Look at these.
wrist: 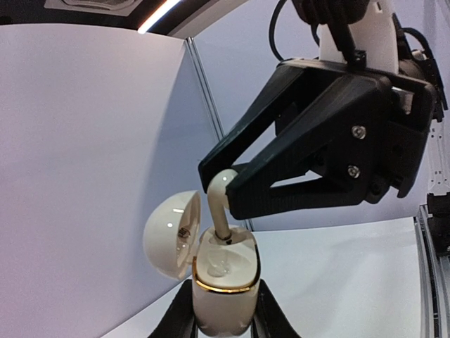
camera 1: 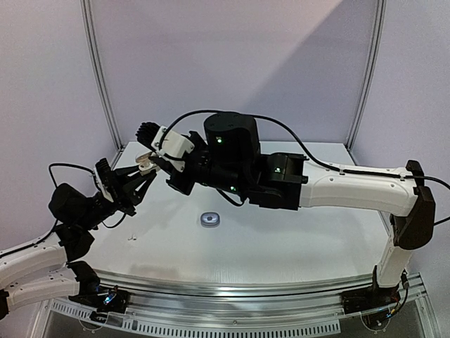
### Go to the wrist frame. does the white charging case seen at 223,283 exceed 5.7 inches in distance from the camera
No

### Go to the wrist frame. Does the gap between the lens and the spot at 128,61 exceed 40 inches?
No

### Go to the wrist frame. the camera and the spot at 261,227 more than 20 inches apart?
Yes

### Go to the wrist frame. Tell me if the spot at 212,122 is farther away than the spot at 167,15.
No

